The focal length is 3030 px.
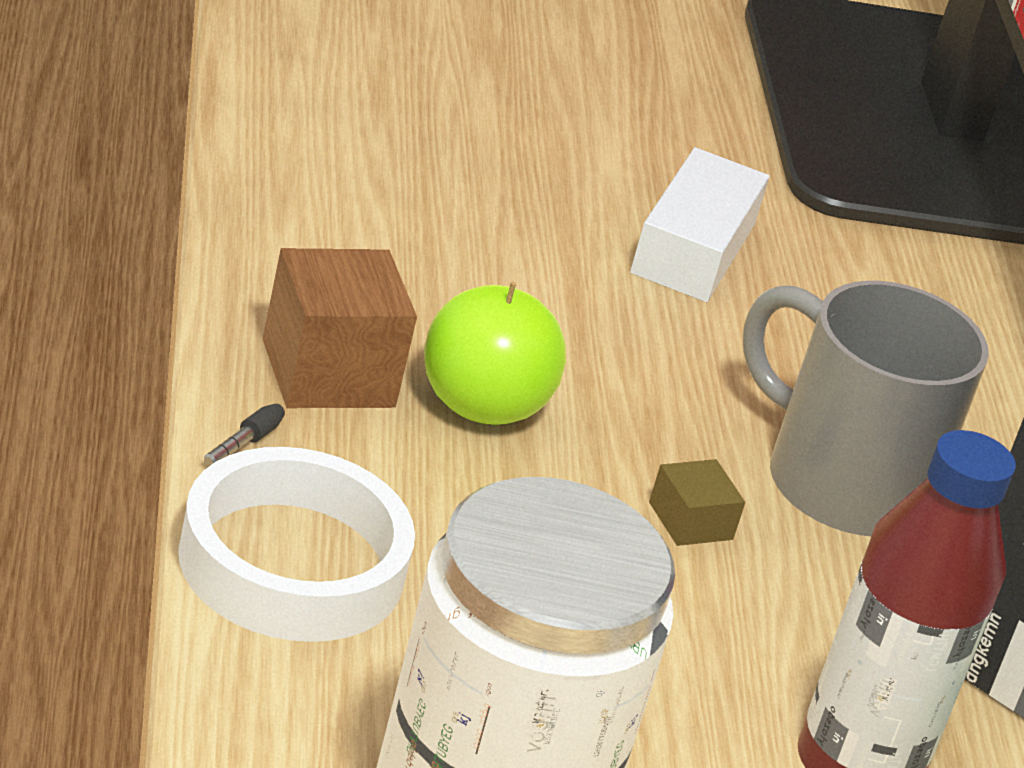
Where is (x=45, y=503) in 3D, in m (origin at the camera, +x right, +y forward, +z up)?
(-0.391, 2.541, -0.100)

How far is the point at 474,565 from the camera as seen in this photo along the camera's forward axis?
3.450 feet

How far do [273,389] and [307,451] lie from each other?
77mm

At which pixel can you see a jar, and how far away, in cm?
(533,633), 104.1 cm

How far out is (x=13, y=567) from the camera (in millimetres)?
2468

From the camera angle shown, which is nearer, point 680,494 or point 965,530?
point 965,530

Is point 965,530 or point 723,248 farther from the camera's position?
point 723,248

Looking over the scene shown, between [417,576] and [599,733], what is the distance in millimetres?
194

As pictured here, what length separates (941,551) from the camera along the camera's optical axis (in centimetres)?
112.7

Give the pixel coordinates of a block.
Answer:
(699, 224)

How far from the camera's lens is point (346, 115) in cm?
152.3

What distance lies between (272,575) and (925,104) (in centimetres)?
59.3

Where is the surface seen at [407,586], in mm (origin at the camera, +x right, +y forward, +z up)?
(-43, 1240, -83)

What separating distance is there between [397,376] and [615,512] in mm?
253

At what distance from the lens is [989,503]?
3.674 ft

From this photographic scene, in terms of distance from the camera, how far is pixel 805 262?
1.503 m

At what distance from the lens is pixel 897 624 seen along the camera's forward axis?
1142 millimetres

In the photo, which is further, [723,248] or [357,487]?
[723,248]

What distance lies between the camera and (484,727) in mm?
1065
